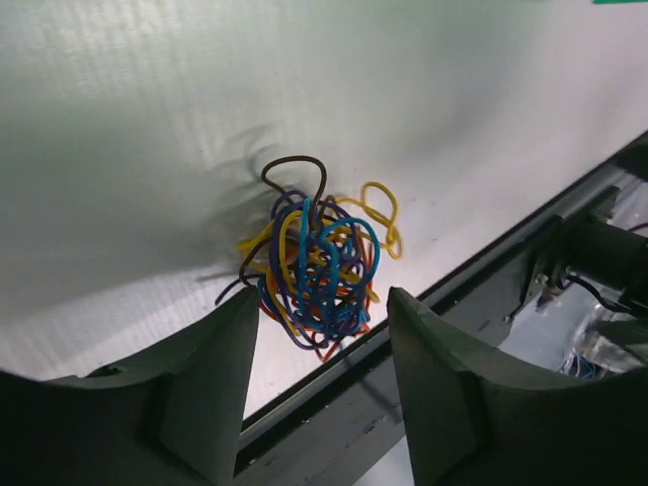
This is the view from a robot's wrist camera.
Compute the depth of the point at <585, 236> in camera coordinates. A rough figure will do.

It's roughly 41 centimeters from the lens.

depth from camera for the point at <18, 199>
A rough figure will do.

Around 10 centimeters.

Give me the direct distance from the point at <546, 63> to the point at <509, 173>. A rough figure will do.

7 centimeters

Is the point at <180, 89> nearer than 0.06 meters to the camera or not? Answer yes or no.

No.

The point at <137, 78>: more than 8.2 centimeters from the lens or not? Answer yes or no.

Yes.

